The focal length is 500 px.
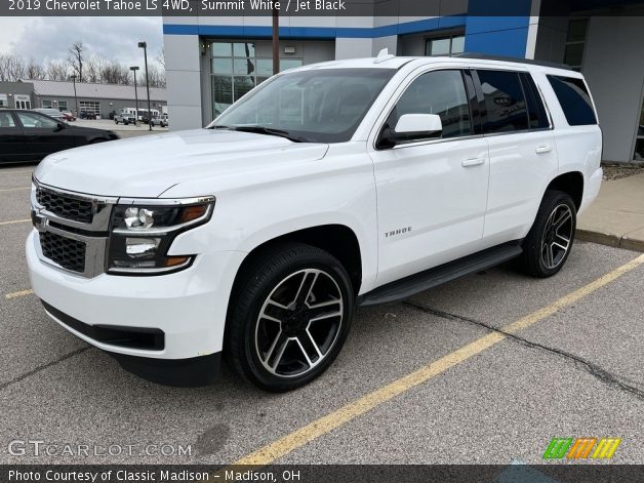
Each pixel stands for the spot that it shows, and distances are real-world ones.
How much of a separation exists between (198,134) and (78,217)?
130cm

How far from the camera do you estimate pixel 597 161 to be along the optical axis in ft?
17.6

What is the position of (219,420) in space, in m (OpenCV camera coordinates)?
(-0.56, 0.99, 2.78)

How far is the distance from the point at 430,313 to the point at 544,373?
111 cm

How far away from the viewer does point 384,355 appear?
350 cm

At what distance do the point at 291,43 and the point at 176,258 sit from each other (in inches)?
843

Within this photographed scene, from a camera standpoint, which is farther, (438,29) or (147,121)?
(147,121)

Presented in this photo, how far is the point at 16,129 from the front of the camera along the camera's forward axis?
13069 mm

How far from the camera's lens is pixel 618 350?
3591 mm

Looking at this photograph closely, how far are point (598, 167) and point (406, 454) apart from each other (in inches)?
171

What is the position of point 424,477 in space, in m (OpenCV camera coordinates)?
(0.48, 1.11, 2.38)

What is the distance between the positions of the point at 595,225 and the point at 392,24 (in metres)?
15.0

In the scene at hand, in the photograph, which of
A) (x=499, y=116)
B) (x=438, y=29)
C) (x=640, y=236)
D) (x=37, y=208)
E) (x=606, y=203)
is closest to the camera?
(x=37, y=208)

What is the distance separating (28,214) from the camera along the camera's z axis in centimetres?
769

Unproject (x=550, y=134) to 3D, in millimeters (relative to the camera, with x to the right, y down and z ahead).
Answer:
(2068, -967, 4576)

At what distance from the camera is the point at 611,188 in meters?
9.59

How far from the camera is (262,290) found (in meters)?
2.66

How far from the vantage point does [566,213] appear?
16.4 ft

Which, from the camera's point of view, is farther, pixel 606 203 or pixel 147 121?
pixel 147 121

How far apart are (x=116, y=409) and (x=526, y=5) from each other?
1327 cm

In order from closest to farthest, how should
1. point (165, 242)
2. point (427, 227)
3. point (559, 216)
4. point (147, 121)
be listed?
1. point (165, 242)
2. point (427, 227)
3. point (559, 216)
4. point (147, 121)

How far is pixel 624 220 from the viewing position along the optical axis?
6996 millimetres

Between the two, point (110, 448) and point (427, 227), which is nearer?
point (110, 448)
